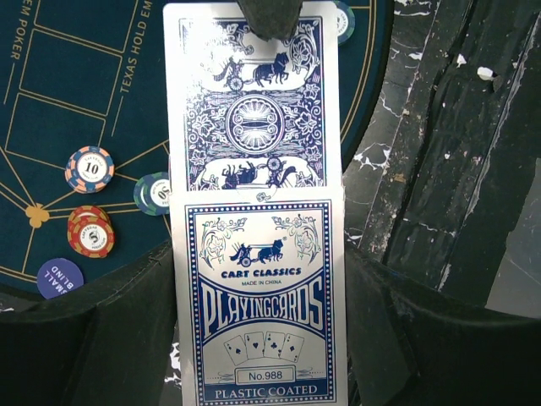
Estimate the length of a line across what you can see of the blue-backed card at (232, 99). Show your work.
Real size ~ 6.2 cm
Edge pixels: (167, 101), (337, 96)
Size in the image = sqrt((337 - 167)**2 + (101 - 96)**2) = 170 px
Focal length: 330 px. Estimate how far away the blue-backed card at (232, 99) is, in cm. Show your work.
Depth = focal length * real size / size in the image = 330 * 6.2 / 170 = 12.0 cm
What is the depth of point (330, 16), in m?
0.122
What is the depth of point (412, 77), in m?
0.334
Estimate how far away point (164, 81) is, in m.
0.323
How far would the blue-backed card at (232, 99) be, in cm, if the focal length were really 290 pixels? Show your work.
Depth = focal length * real size / size in the image = 290 * 6.2 / 170 = 10.6 cm
